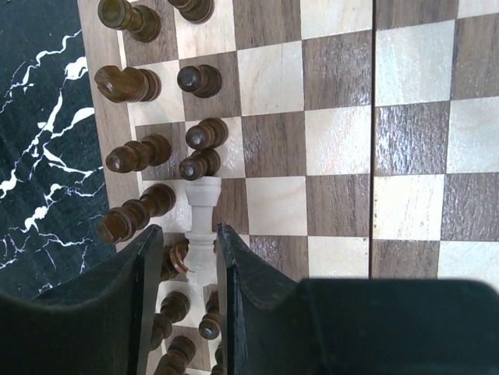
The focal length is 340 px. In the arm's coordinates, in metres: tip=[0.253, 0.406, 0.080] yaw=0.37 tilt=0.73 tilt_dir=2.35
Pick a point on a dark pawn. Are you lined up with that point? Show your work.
Dark pawn: pixel (198, 78)
Where the gripper would land if lowered vertically: (200, 220)
Offset right in the image: about 0.004 m
Offset up in the image: about 0.065 m
Image right, in the arm's axes = (cos(yaw), sin(yaw)) = (cos(0.37), sin(0.37)) = (0.932, 0.362)
Image up, in the arm's axes = (-sin(yaw), cos(yaw)) = (-0.362, 0.932)
Move = offset right * image right + offset up * image up = 0.004 * (0.932, 0.362) + 0.065 * (-0.362, 0.932) = (-0.020, 0.062) m
Goal = tip + move = (0.253, 0.406) + (-0.020, 0.062) = (0.233, 0.468) m
Distance to move = sqrt((-0.020)^2 + 0.062^2) = 0.065 m
Lined up (within 0.02 m)? 0.065 >= 0.02, so no
